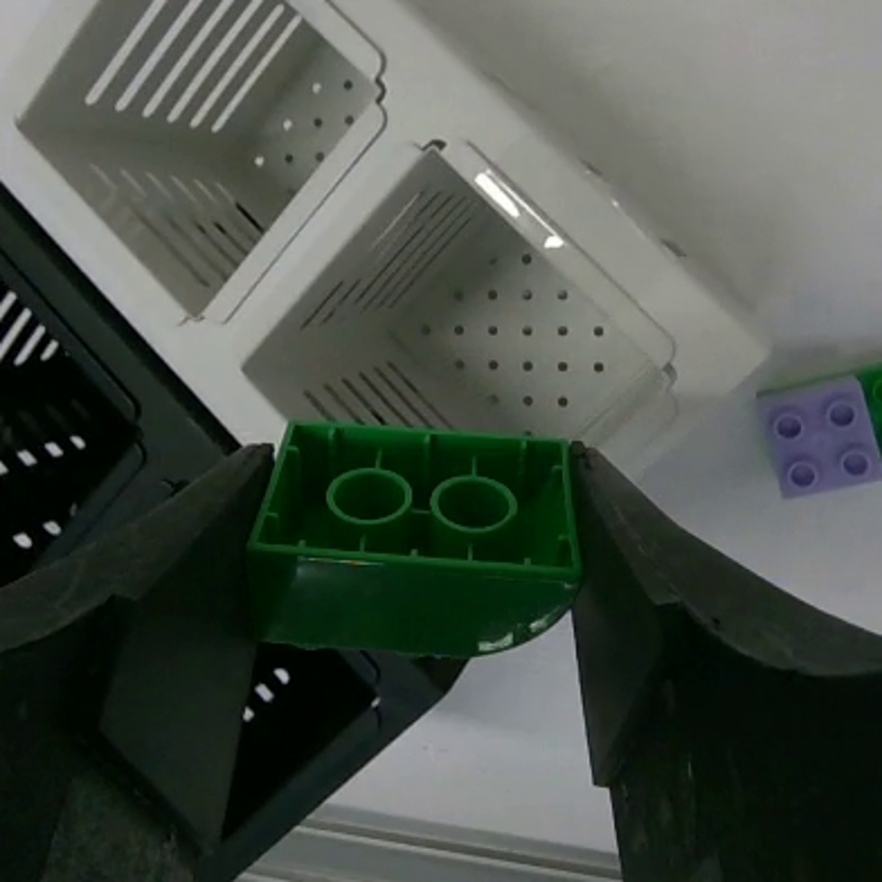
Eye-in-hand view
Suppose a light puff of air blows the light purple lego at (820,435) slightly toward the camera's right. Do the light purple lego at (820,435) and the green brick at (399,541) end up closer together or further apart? further apart
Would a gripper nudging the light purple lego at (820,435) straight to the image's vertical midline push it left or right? left
